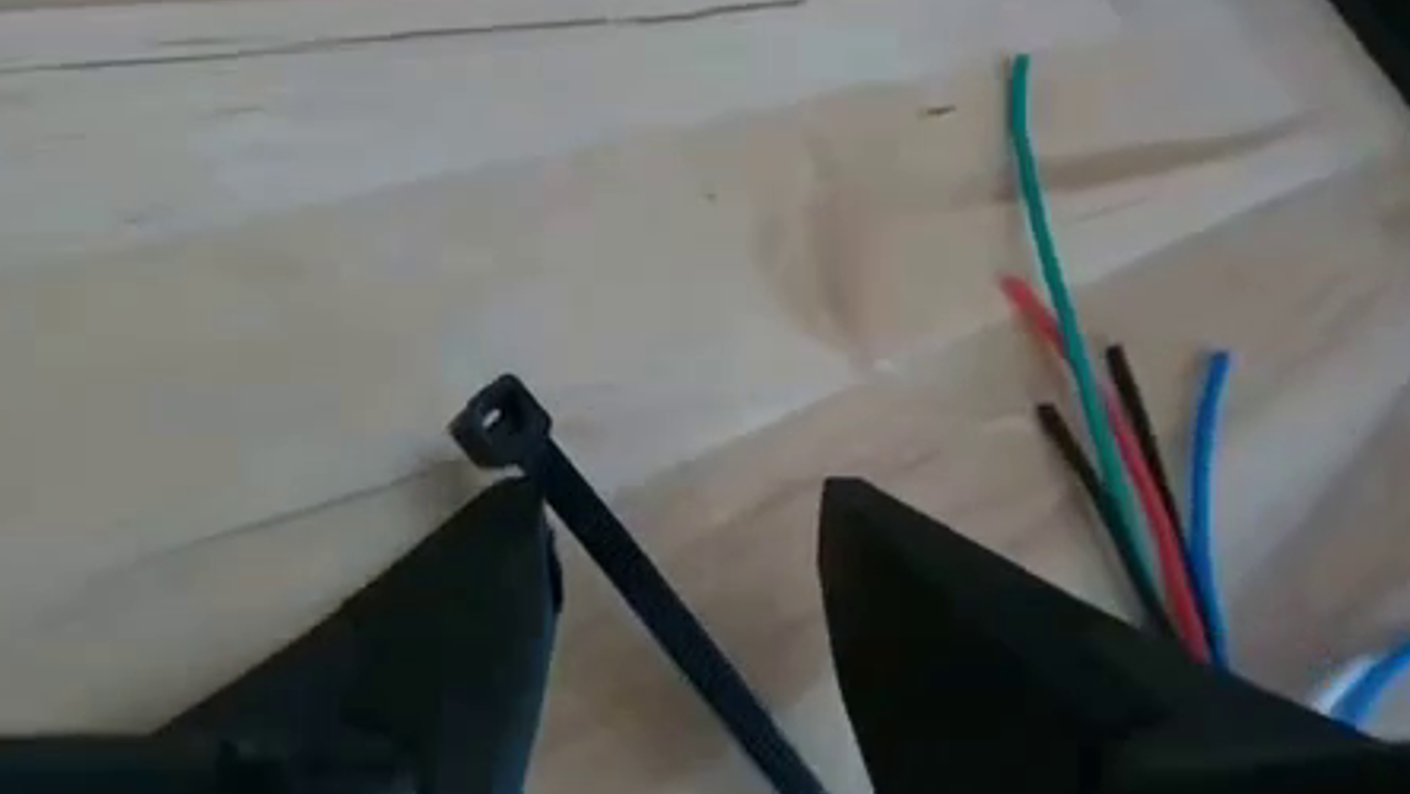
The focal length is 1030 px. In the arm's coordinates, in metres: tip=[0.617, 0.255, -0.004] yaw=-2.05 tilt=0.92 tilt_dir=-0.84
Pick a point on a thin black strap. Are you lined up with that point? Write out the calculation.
Thin black strap: pixel (506, 423)
Spot straight below the gripper: (689, 522)
Gap right in the picture ≈ -0.022 m
Gap up in the picture ≈ 0.006 m
Picture right, in the arm's axes = (cos(yaw), sin(yaw)) = (cos(-2.05), sin(-2.05)) = (-0.461, -0.887)
Picture up, in the arm's axes = (-sin(yaw), cos(yaw)) = (0.887, -0.461)
Move = gap right · picture right + gap up · picture up = -0.022 · (-0.461, -0.887) + 0.006 · (0.887, -0.461) = (0.015, 0.017) m
New position = tip + move = (0.617, 0.255) + (0.015, 0.017) = (0.632, 0.272) m
Length of the move = √(0.015² + 0.017²) = 0.023 m
Lined up (within 0.02 m)? 0.023 ≥ 0.02, so no
